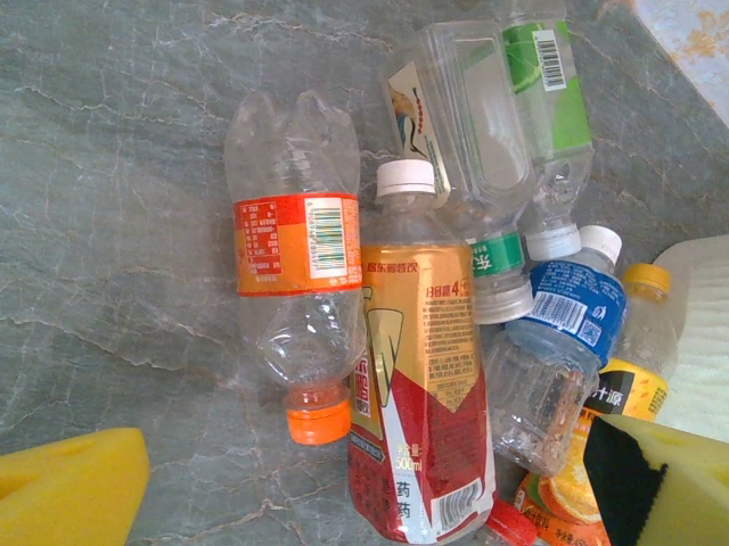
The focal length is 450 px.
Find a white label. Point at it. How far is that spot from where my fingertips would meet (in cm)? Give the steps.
Where the fingertips would meet: at (364, 439), depth ≈ 9.4 cm
White label: at (545, 40), depth ≈ 25.1 cm
Ahead = object depth − fingertip depth = 25.1 − 9.4 = 15.7 cm
Right of the fingertips ≈ 10.4 cm
Down from the fingertips ≈ -16.7 cm
Total distance = √(ahead² + right² + down²) = √(15.7² + 10.4² + (-16.7)²) = 25.2 cm
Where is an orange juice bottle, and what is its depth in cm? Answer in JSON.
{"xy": [560, 505], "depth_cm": 26.3}
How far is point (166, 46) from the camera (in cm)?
21.6
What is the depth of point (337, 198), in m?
0.19
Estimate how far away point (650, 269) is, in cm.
32.2
